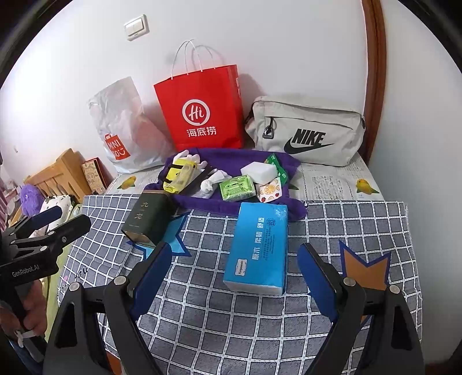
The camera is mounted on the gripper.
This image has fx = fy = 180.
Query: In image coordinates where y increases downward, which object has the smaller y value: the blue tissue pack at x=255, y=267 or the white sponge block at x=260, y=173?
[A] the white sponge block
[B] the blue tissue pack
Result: [A] the white sponge block
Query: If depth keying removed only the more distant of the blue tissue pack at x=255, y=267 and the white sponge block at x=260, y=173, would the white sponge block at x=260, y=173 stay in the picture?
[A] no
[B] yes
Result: [A] no
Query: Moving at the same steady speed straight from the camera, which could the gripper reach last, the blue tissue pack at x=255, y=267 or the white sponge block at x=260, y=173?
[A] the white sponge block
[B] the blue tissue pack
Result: [A] the white sponge block
